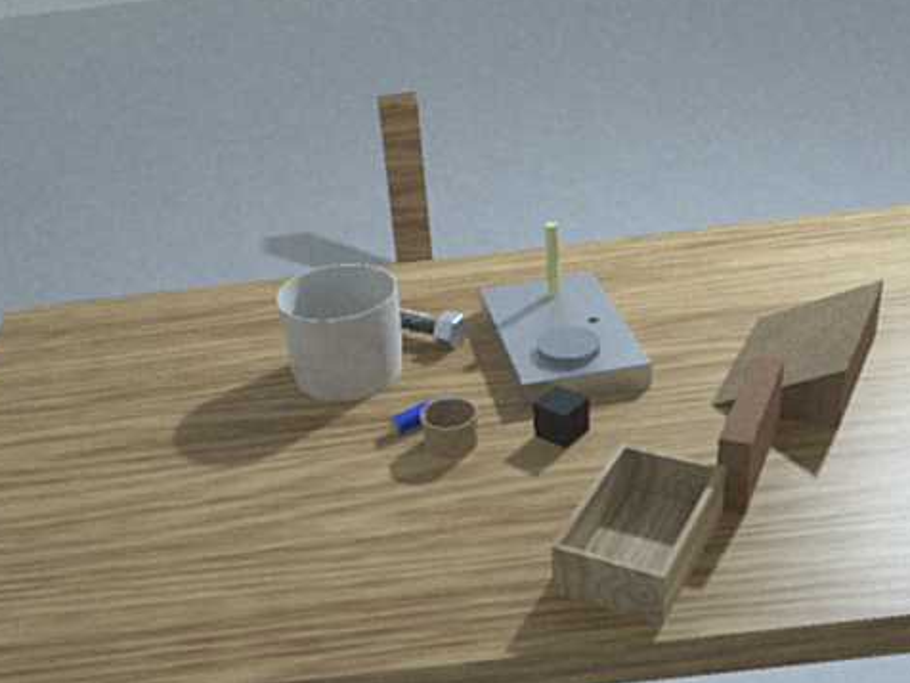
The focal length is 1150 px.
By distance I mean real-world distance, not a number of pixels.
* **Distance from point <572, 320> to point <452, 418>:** 5.7 inches
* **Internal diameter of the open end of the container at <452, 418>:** 1.4 inches
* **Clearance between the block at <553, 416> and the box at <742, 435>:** 3.9 inches
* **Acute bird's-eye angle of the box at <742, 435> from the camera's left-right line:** 66°
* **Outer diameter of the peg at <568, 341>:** 1.8 inches
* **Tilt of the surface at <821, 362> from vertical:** 62°
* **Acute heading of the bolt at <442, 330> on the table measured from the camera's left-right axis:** 31°
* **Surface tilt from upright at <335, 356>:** 2°
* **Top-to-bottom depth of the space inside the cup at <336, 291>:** 2.5 inches
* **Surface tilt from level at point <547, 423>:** 90°
